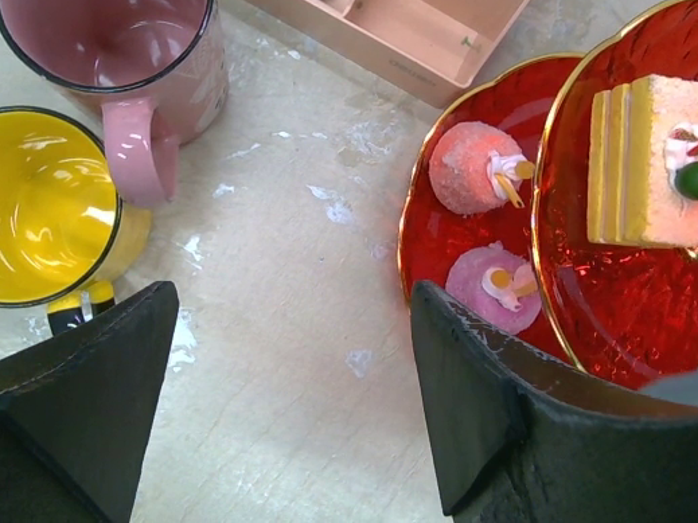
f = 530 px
Query: Would swinging the camera right bring the yellow mug at (20, 221) closer to the middle of the image?
Result: no
Query: To list the yellow mug at (20, 221) ahead of the pink sweet at (463, 187) when naming things across the image from one edge to the other, which edge, left or right, do you begin at?
Result: left
